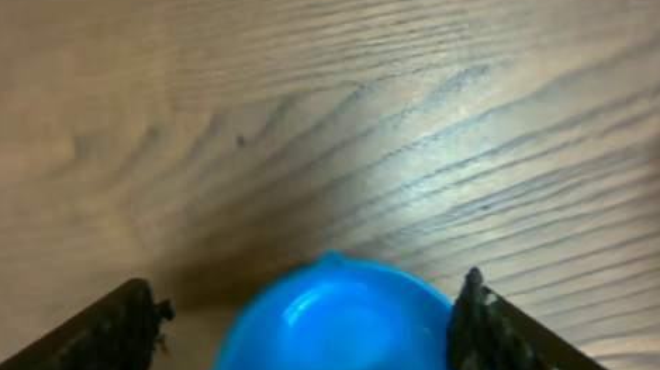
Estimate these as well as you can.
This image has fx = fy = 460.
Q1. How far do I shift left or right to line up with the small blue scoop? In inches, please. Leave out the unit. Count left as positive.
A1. -0.5

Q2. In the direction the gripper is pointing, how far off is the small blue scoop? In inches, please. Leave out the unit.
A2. 2.3

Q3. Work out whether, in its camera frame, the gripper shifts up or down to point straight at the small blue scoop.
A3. down

